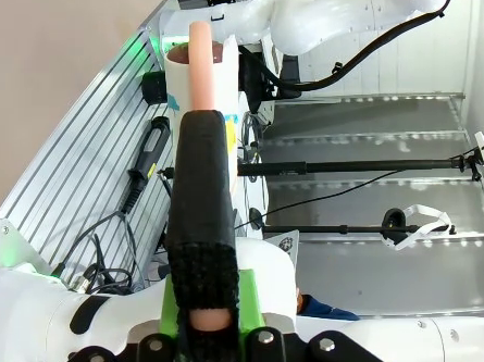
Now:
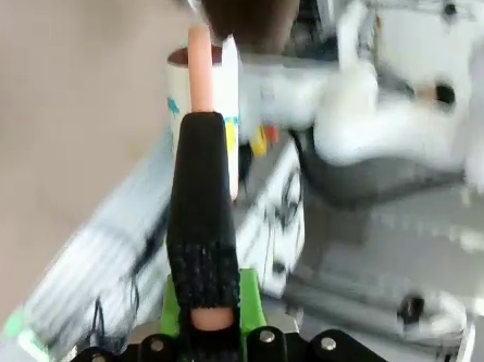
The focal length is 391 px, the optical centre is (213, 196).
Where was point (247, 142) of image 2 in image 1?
hidden
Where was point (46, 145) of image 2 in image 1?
out of view
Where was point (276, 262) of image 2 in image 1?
[252, 213]
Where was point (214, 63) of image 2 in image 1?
on the gripper
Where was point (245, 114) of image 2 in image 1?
hidden
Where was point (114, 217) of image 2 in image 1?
[97, 141]
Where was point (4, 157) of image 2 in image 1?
out of view
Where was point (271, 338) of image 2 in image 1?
on the gripper
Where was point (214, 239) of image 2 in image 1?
on the gripper
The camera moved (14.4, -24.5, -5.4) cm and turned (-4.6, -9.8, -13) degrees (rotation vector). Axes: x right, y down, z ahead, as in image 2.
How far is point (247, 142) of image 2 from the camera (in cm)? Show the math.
Match in image 1: hidden, so can't triangulate
Depth by eye ~ 110.9 cm
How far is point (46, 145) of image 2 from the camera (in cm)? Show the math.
Match in image 1: out of view, so can't triangulate
Depth by eye ~ 44.0 cm
